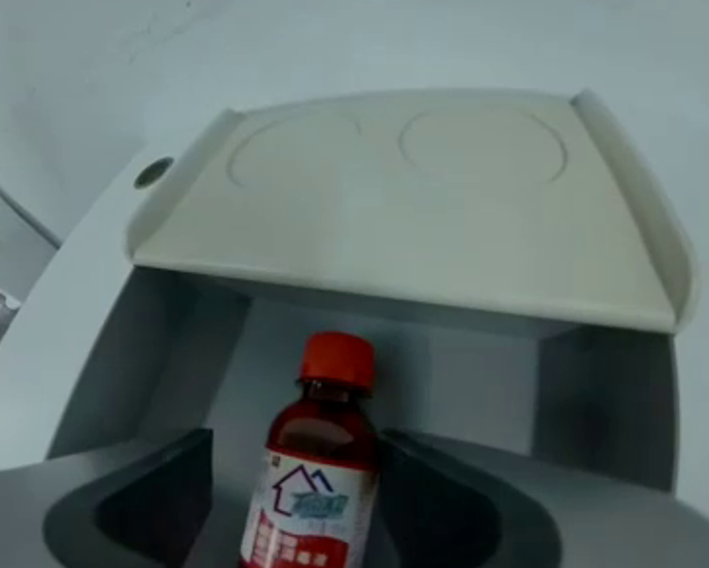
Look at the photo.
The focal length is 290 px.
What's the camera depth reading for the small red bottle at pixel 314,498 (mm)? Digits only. 82
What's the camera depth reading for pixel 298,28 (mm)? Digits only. 258
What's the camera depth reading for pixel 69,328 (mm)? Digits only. 177
